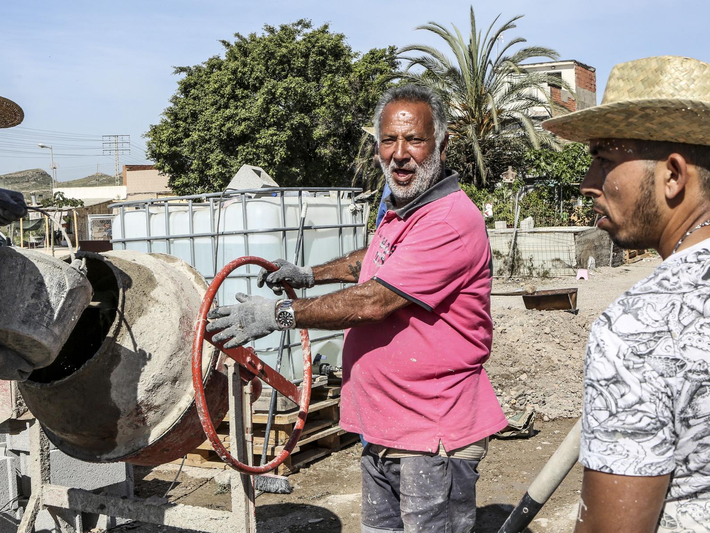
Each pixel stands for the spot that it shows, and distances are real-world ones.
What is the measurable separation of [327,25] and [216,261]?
20236mm

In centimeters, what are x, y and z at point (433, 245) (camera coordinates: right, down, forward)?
(25, -7, 218)

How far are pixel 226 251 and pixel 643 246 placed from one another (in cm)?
443

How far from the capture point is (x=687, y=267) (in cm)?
109

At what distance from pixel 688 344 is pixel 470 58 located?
18987 millimetres

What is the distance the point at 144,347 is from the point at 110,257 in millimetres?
538

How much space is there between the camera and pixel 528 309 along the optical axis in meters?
9.03

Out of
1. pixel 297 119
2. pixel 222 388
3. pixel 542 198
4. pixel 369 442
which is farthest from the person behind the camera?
pixel 297 119

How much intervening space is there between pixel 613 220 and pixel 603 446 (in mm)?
426

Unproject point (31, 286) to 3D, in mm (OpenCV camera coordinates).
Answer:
(-1008, 63, 2108)

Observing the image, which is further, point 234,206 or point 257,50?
point 257,50

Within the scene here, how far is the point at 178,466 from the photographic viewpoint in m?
5.18

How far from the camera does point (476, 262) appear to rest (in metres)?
2.28

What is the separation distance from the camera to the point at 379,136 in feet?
8.43

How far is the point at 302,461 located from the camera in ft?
16.6

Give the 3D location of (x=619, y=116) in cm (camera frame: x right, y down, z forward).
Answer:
(49, -28, 125)

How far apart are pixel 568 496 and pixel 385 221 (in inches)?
110

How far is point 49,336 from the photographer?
2.13 metres

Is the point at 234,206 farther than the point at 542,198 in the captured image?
No

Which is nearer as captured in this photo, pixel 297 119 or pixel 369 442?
pixel 369 442

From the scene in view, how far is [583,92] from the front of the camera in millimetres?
31976

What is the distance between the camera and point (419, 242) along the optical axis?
7.19 ft

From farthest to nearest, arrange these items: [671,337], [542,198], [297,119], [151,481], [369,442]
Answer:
1. [297,119]
2. [542,198]
3. [151,481]
4. [369,442]
5. [671,337]
